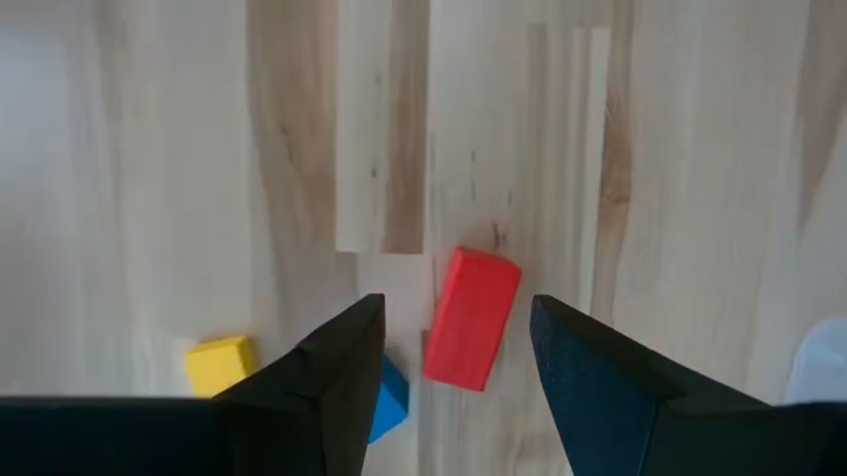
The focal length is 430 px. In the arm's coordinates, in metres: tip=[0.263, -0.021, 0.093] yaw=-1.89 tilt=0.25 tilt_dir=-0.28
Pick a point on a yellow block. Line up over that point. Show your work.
Yellow block: at (221, 358)
Where the gripper would land: (451, 267)
Error right in the image: about -0.113 m
Error up in the image: about -0.048 m
Image right, in the arm's axes = (cos(yaw), sin(yaw)) = (cos(-1.89), sin(-1.89)) = (-0.314, -0.949)
Image up, in the arm's axes = (-sin(yaw), cos(yaw)) = (0.949, -0.314)
Move = error right * image right + error up * image up = -0.113 * (-0.314, -0.949) + (-0.048) * (0.949, -0.314) = (-0.010, 0.122) m
New position = tip + move = (0.263, -0.021) + (-0.010, 0.122) = (0.253, 0.101) m
Distance to move = sqrt((-0.010)^2 + 0.122^2) = 0.122 m
Lined up to begin with (within 0.02 m)? 0.122 >= 0.02, so no
